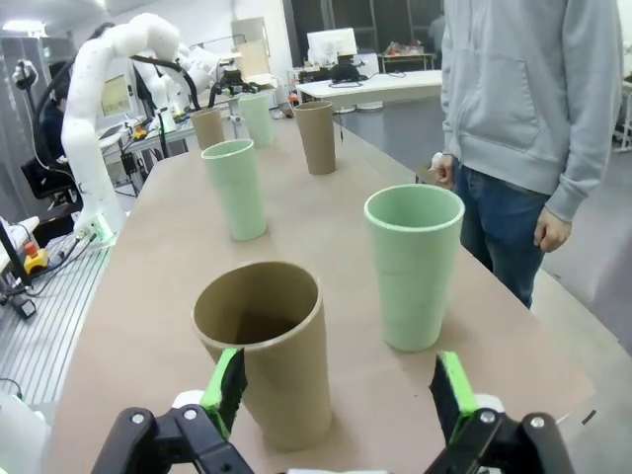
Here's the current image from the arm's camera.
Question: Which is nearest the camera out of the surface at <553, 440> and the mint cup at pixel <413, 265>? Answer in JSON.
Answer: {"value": "surface at <553, 440>"}

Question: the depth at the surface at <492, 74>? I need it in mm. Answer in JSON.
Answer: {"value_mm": 581}

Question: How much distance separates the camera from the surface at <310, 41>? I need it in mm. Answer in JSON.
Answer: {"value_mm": 4652}

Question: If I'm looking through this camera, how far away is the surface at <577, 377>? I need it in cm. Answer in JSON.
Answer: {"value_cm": 28.5}

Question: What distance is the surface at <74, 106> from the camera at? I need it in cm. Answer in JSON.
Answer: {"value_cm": 77.5}

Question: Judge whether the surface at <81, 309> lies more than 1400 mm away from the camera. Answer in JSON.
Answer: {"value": false}

